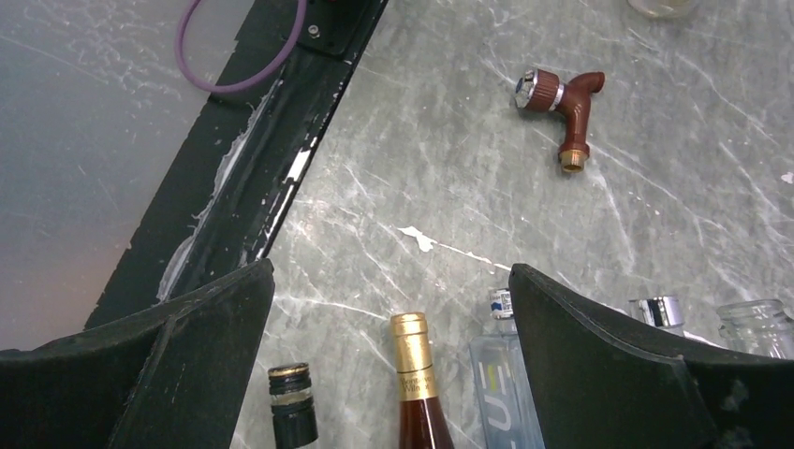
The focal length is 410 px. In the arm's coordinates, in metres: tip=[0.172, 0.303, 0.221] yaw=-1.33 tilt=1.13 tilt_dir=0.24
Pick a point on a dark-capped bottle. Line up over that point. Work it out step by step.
Dark-capped bottle: at (290, 397)
Going straight down, the gripper lands at: (397, 307)
Gap right in the picture ≈ -0.071 m
Gap up in the picture ≈ -0.063 m
Picture right, in the arm's axes = (cos(yaw), sin(yaw)) = (cos(-1.33), sin(-1.33)) = (0.238, -0.971)
Picture up, in the arm's axes = (-sin(yaw), cos(yaw)) = (0.971, 0.238)
Move = gap right × picture right + gap up × picture up = -0.071 × (0.238, -0.971) + (-0.063) × (0.971, 0.238) = (-0.078, 0.054) m
Goal = tip + move = (0.172, 0.303) + (-0.078, 0.054) = (0.094, 0.357) m
Length of the move = √((-0.078)² + 0.054²) = 0.095 m
Lined up before moving (within 0.02 m)? 0.095 ≥ 0.02, so no
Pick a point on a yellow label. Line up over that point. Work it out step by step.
Yellow label: at (418, 383)
Going straight down, the gripper lands at: (397, 307)
Gap right in the picture ≈ 0.016 m
Gap up in the picture ≈ -0.055 m
Picture right, in the arm's axes = (cos(yaw), sin(yaw)) = (cos(-1.33), sin(-1.33)) = (0.238, -0.971)
Picture up, in the arm's axes = (-sin(yaw), cos(yaw)) = (0.971, 0.238)
Move = gap right × picture right + gap up × picture up = 0.016 × (0.238, -0.971) + (-0.055) × (0.971, 0.238) = (-0.050, -0.029) m
Goal = tip + move = (0.172, 0.303) + (-0.050, -0.029) = (0.122, 0.274) m
Length of the move = √((-0.050)² + (-0.029)²) = 0.058 m
Lined up before moving (within 0.02 m)? 0.058 ≥ 0.02, so no
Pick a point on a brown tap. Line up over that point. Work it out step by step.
Brown tap: at (544, 94)
Going straight down, the gripper lands at: (397, 307)
Gap right in the picture ≈ 0.134 m
Gap up in the picture ≈ 0.190 m
Picture right, in the arm's axes = (cos(yaw), sin(yaw)) = (cos(-1.33), sin(-1.33)) = (0.238, -0.971)
Picture up, in the arm's axes = (-sin(yaw), cos(yaw)) = (0.971, 0.238)
Move = gap right × picture right + gap up × picture up = 0.134 × (0.238, -0.971) + 0.190 × (0.971, 0.238) = (0.216, -0.085) m
Goal = tip + move = (0.172, 0.303) + (0.216, -0.085) = (0.388, 0.218) m
Length of the move = √(0.216² + (-0.085)²) = 0.232 m
Lined up before moving (within 0.02 m)? 0.232 ≥ 0.02, so no
